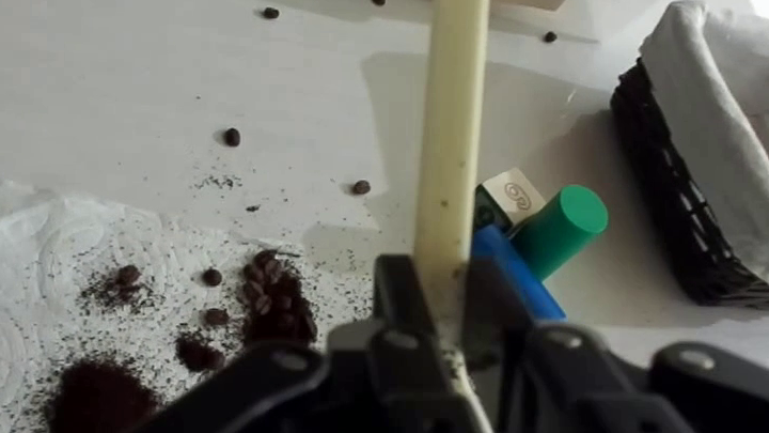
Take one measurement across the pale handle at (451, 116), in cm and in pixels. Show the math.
True size ≈ 1.2 cm
Edge pixels: (424, 114), (481, 119)
Size in pixels = √((481 - 424)² + (119 - 114)²) = 57 px
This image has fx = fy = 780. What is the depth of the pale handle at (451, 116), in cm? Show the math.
Depth = focal length · true size / size in pixels = 780 · 1.2 / 57 = 16.4 cm
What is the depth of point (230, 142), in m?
0.414
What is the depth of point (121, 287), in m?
0.352
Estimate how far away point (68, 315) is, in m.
0.336
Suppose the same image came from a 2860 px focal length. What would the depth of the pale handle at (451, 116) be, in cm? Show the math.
Depth = focal length · true size / size in pixels = 2860 · 1.2 / 57 = 60.2 cm
